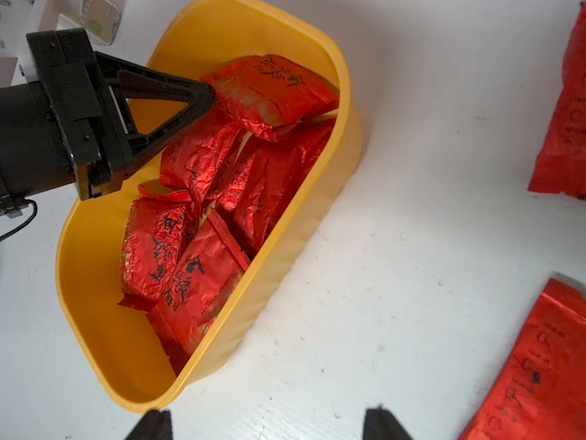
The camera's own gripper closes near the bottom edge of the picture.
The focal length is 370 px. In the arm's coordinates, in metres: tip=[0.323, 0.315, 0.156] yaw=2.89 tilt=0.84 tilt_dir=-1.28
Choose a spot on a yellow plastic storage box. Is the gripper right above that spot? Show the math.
Yellow plastic storage box: pixel (226, 27)
Going straight down, the gripper lands at: (390, 362)
Error right in the picture ≈ -0.086 m
Error up in the picture ≈ 0.207 m
Picture right, in the arm's axes = (cos(yaw), sin(yaw)) = (cos(2.89), sin(2.89)) = (-0.969, 0.249)
Picture up, in the arm's axes = (-sin(yaw), cos(yaw)) = (-0.249, -0.969)
Move = error right × picture right + error up × picture up = -0.086 × (-0.969, 0.249) + 0.207 × (-0.249, -0.969) = (0.032, -0.222) m
Target = tip + move = (0.323, 0.315) + (0.032, -0.222) = (0.355, 0.093) m
Length of the move = √(0.032² + (-0.222)²) = 0.224 m
Lined up (within 0.02 m)? 0.224 ≥ 0.02, so no
